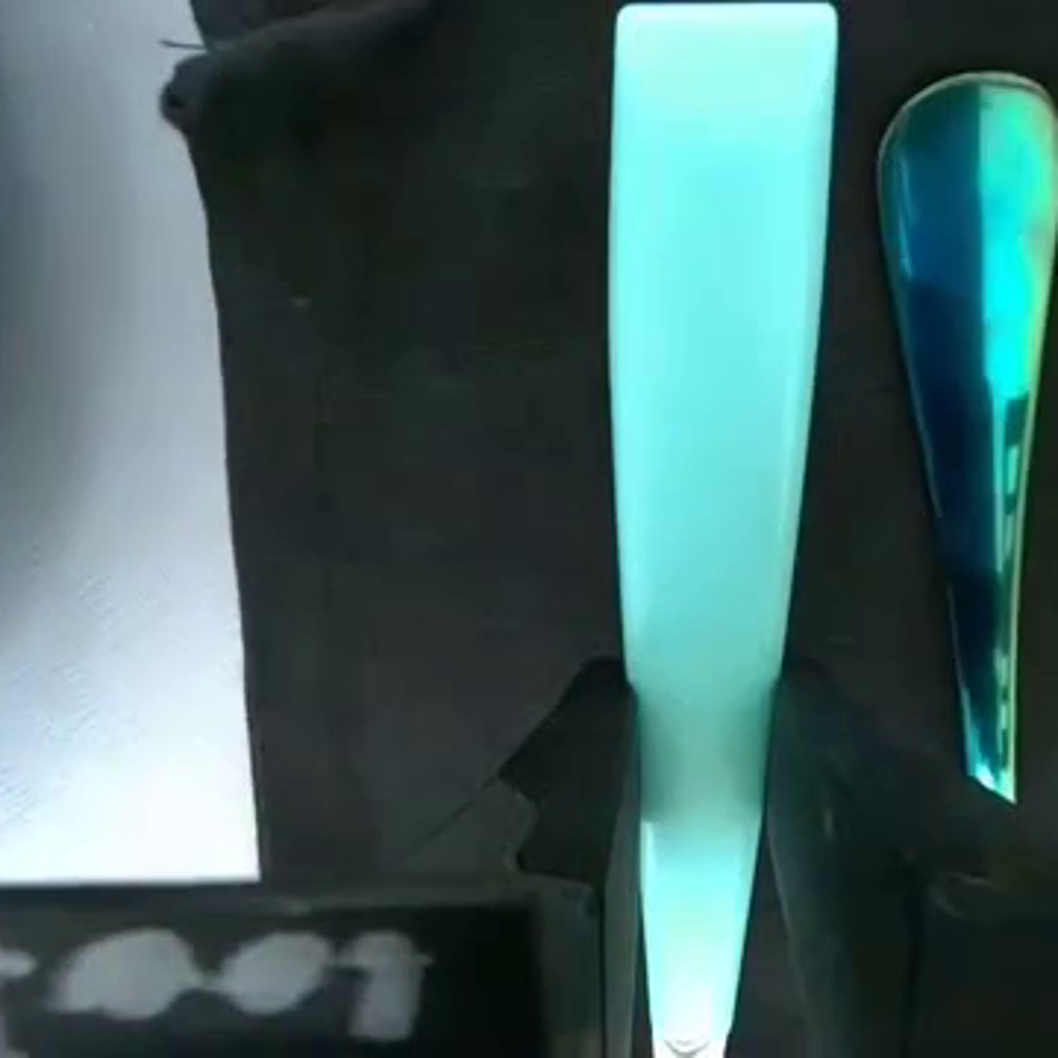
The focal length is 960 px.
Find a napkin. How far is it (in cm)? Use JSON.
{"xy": [412, 442], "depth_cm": 13.2}
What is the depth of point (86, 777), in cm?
16.9
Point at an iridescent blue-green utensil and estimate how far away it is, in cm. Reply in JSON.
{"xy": [968, 383], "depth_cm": 11.5}
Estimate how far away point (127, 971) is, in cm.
3.5
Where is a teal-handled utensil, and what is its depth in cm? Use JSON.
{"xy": [712, 351], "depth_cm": 8.5}
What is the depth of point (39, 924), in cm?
3.4
